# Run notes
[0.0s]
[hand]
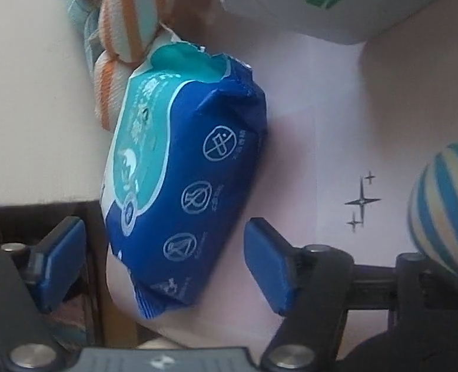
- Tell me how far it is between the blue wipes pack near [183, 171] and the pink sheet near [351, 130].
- ~83 mm
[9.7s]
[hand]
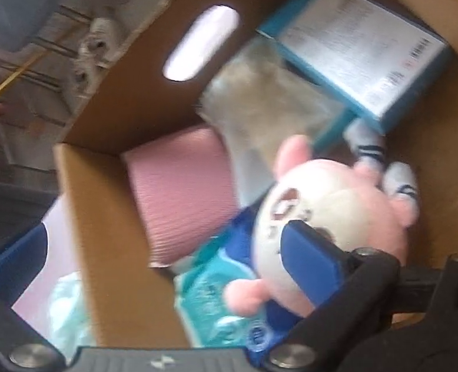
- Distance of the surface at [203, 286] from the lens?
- ~323 mm
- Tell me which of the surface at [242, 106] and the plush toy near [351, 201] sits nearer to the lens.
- the plush toy near [351, 201]
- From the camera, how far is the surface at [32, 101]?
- ~1519 mm
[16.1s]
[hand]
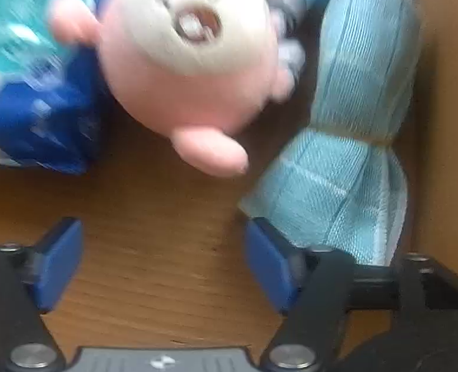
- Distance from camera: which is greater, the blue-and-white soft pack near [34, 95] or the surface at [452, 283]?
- the blue-and-white soft pack near [34, 95]
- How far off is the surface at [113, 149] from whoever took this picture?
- ~258 mm
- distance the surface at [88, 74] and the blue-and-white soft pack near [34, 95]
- ~33 mm
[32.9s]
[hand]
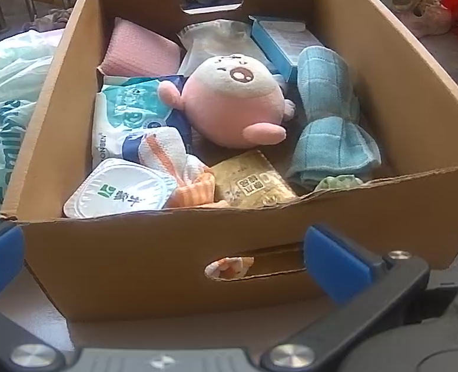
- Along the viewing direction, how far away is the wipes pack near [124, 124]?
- ~379 mm
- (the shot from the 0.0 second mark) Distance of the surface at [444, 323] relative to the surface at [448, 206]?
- ~84 mm
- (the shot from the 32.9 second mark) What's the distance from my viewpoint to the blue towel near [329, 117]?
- ~382 mm
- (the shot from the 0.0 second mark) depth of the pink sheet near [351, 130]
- ~177 mm
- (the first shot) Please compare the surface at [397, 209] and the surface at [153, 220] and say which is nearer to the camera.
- the surface at [397, 209]
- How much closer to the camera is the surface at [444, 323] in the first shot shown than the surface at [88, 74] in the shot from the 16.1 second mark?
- 163 mm
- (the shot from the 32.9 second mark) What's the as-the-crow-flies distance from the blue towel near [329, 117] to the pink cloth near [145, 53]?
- ~228 mm
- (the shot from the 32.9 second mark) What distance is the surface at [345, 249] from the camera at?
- ~112 mm
